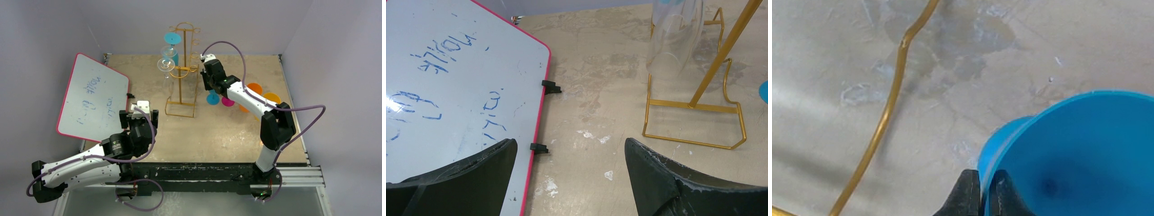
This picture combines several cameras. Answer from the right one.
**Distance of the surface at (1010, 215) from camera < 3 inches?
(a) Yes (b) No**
b

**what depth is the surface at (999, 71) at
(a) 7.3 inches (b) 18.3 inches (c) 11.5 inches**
c

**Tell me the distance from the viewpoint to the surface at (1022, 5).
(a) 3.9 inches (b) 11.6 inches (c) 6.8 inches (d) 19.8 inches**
b

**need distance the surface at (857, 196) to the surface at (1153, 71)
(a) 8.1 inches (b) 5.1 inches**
a

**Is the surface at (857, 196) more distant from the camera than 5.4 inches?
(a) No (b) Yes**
b

